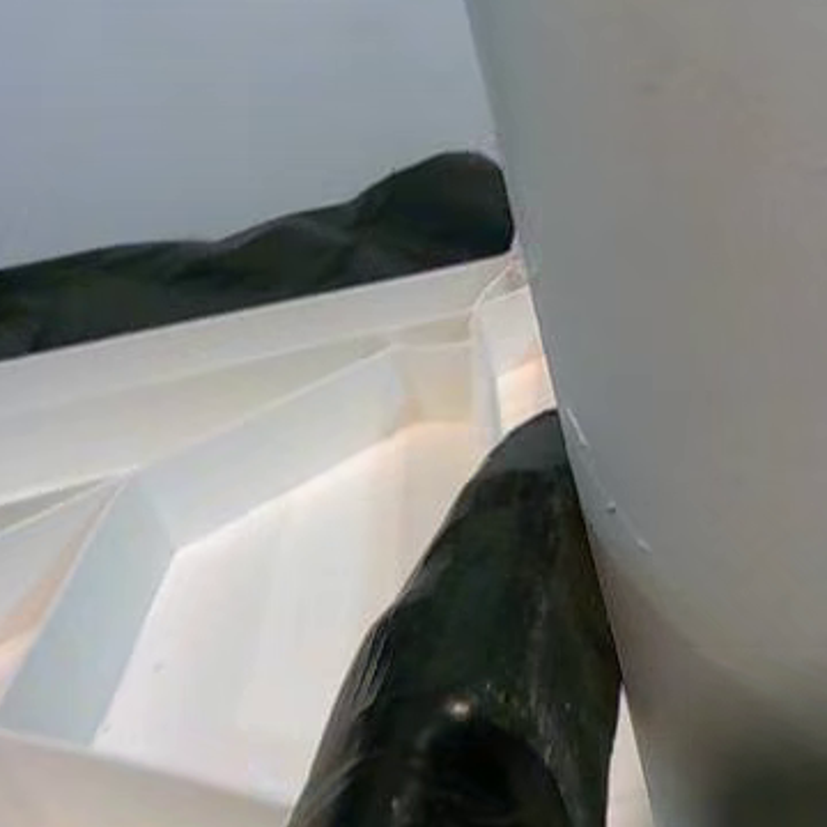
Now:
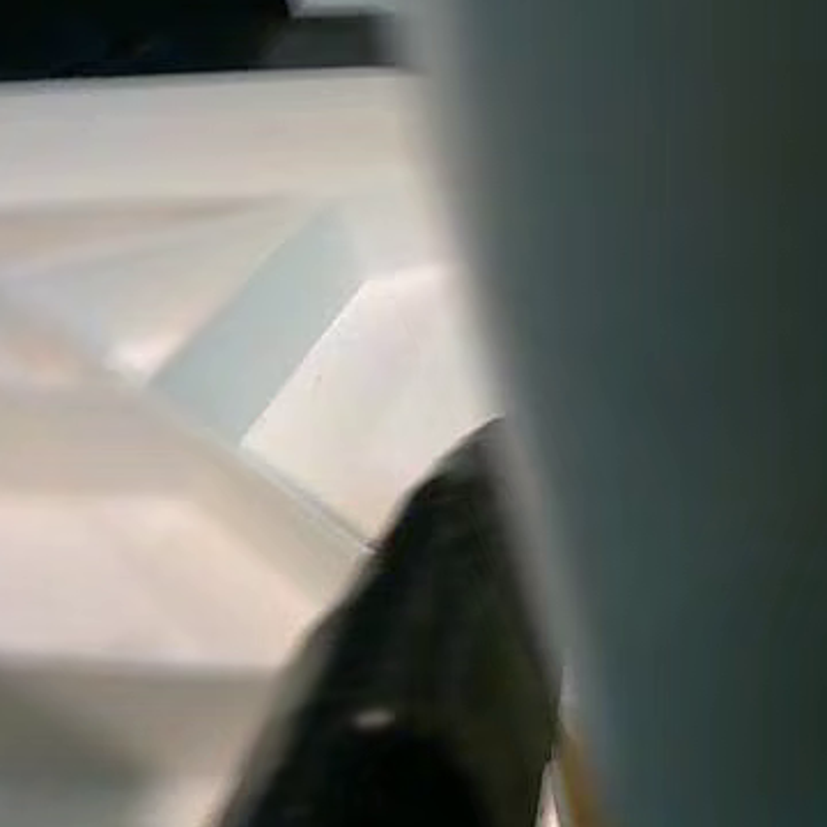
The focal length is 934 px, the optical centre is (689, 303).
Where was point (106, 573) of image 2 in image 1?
out of view
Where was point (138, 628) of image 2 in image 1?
out of view
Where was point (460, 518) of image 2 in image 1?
on the gripper
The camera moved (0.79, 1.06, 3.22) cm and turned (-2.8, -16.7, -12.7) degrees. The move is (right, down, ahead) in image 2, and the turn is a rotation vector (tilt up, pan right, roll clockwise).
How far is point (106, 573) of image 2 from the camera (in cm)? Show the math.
In image 1: out of view, so can't triangulate
Estimated depth ~ 17.8 cm
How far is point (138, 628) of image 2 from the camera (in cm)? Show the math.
In image 1: out of view, so can't triangulate
Estimated depth ~ 16.7 cm
